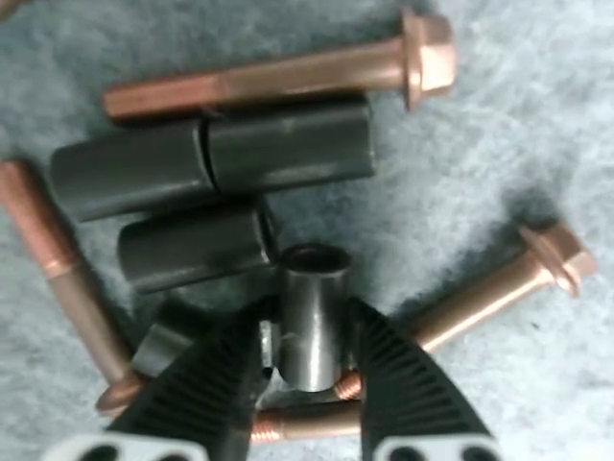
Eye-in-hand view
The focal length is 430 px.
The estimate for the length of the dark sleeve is 0.04 meters.
